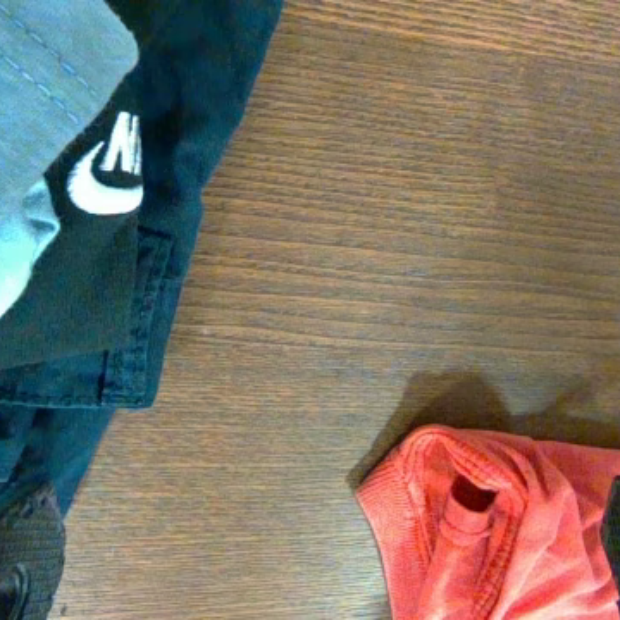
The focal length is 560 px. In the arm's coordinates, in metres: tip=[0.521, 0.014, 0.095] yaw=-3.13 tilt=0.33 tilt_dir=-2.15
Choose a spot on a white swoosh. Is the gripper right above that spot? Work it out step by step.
White swoosh: at (100, 198)
Spot straight below the gripper: (279, 356)
Gap right in the picture: about -0.044 m
Gap up in the picture: about 0.052 m
Picture right, in the arm's axes = (cos(yaw), sin(yaw)) = (cos(-3.13), sin(-3.13)) = (-1.000, -0.012)
Picture up, in the arm's axes = (-sin(yaw), cos(yaw)) = (0.012, -1.000)
Move = gap right * picture right + gap up * picture up = -0.044 * (-1.000, -0.012) + 0.052 * (0.012, -1.000) = (0.045, -0.051) m
New position = tip + move = (0.521, 0.014) + (0.045, -0.051) = (0.566, -0.037) m
Distance to move = sqrt(0.045^2 + (-0.051)^2) = 0.068 m
Lined up (within 0.02 m)? 0.068 >= 0.02, so no
